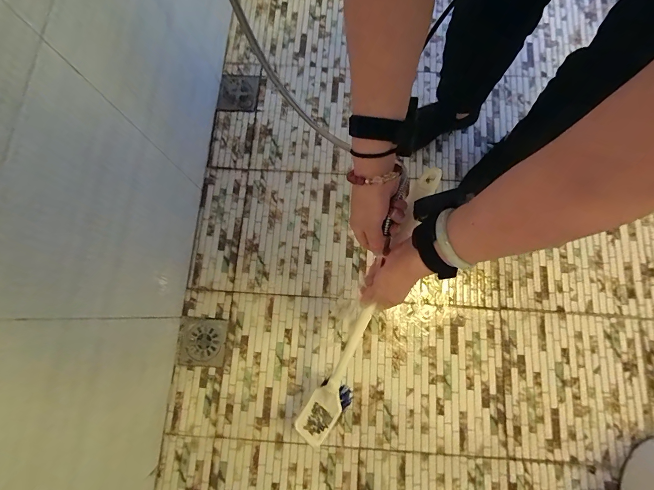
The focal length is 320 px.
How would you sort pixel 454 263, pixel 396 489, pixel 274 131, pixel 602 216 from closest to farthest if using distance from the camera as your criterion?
pixel 602 216 → pixel 454 263 → pixel 396 489 → pixel 274 131

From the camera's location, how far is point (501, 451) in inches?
26.48

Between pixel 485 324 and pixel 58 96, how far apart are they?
824 mm

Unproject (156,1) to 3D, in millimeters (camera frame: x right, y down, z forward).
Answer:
(-285, -407, 541)

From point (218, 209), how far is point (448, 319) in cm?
59.0

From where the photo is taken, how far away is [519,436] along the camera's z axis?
67.5 centimetres

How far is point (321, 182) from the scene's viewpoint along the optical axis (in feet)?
2.60

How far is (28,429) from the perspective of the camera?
375mm

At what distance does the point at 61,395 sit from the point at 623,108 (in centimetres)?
63.9

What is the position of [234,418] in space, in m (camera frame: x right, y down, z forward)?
(-0.195, 0.368, 0.685)

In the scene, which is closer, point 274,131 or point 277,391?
point 277,391

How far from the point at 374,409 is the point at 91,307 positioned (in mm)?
554

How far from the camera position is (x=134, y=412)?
56.9cm

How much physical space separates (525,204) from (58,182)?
49.6 centimetres

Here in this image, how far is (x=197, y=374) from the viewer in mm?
708

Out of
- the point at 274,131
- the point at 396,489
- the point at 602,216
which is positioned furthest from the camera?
the point at 274,131

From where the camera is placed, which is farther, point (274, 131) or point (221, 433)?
point (274, 131)

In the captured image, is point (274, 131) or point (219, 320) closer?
point (219, 320)

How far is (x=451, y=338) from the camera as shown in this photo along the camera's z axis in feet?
2.33

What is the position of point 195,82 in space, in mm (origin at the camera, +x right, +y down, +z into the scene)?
(-290, -357, 712)

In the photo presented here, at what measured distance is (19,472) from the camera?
367 mm

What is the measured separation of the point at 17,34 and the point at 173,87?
0.31 metres

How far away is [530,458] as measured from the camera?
670 millimetres
